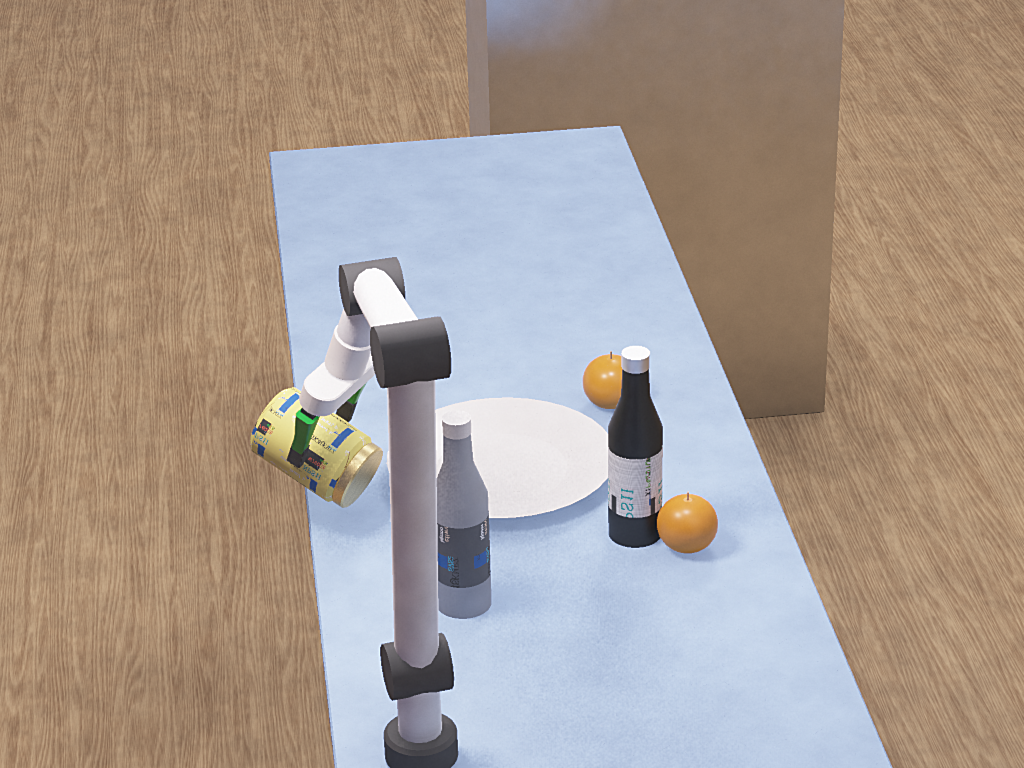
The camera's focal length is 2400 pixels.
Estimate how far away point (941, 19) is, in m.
5.889
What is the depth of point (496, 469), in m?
2.802
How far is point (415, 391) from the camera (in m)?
2.079
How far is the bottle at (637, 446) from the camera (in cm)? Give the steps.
Actual size ≈ 5.9 cm
Opposite edges: (608, 446), (662, 446)
Apparent size = 662 − 608 = 54 px
Depth = focal length × actual size ÷ apparent size = 2400 × 5.9 ÷ 54 = 262.2 cm
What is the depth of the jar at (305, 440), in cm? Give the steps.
Actual size ≈ 14.1 cm
Opposite edges: (262, 412), (368, 482)
Apparent size = √((368 − 262)² + (482 − 412)²) = 127 px
Depth = focal length × actual size ÷ apparent size = 2400 × 14.1 ÷ 127 = 266.5 cm
